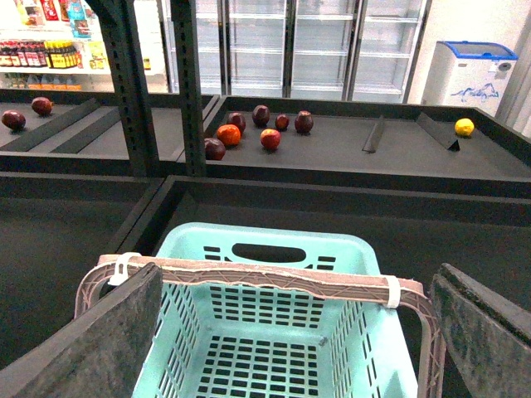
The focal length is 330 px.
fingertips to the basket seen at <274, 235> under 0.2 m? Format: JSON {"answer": false}
